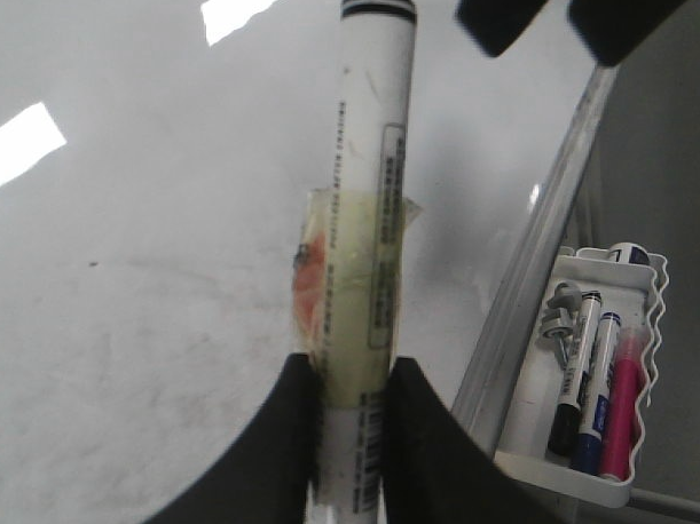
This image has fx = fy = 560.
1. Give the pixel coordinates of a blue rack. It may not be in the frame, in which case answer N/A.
N/A
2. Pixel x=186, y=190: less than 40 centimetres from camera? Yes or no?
Yes
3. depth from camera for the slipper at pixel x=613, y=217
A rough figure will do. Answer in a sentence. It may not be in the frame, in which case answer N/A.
N/A
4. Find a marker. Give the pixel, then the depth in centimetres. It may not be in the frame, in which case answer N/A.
x=370, y=215, 9 centimetres
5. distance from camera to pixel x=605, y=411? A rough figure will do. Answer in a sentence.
Looking through the camera, pixel x=605, y=411 is about 39 centimetres away.
